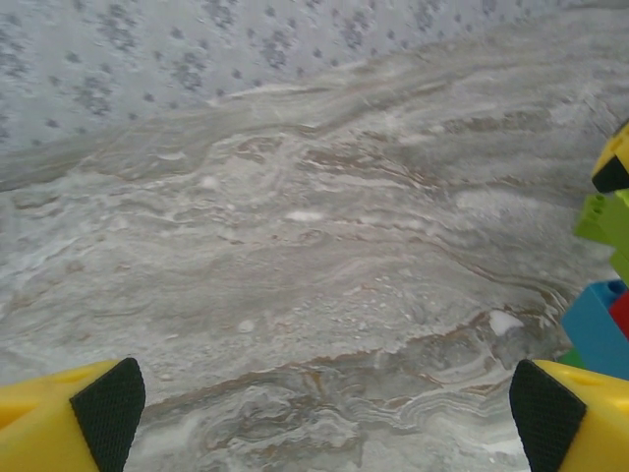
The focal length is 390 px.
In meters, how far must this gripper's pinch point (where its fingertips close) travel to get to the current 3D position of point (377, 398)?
0.162

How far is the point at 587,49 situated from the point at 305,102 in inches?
15.47

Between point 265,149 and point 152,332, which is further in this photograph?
point 265,149

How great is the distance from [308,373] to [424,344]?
80mm

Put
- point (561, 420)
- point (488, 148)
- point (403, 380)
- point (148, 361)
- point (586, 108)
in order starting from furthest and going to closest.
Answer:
point (586, 108) → point (488, 148) → point (148, 361) → point (403, 380) → point (561, 420)

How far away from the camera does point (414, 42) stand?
0.571m

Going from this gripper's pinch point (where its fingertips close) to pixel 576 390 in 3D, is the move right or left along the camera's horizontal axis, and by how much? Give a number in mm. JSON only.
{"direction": "right", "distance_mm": 47}

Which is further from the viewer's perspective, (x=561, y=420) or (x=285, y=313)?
(x=285, y=313)

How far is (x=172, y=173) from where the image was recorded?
1.317 feet

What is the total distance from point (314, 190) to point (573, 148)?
10.31 inches

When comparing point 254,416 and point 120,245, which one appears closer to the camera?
point 254,416

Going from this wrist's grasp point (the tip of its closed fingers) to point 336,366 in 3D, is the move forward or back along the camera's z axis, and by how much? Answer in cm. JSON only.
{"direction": "forward", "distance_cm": 16.0}

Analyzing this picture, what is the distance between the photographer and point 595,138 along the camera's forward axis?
15.36 inches

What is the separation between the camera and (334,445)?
22.2 cm

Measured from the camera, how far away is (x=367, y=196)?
0.357 meters

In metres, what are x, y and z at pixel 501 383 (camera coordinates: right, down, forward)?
(0.113, 0.092, 0.238)

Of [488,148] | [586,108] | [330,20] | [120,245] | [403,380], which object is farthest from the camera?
[330,20]

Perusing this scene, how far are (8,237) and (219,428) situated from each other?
0.286 meters

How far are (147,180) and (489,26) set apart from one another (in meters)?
0.551

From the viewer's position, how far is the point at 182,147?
0.432 meters

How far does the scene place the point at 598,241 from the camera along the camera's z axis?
30.3cm

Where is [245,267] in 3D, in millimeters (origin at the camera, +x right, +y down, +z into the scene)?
(-60, 25, 312)

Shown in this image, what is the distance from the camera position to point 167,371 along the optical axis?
25.9cm

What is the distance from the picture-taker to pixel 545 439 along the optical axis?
7.9cm

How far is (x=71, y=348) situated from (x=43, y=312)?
48 mm

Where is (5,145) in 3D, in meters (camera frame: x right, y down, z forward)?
(-0.375, -0.109, 0.456)

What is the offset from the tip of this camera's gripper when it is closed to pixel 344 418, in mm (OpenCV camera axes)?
(14, 74, 138)
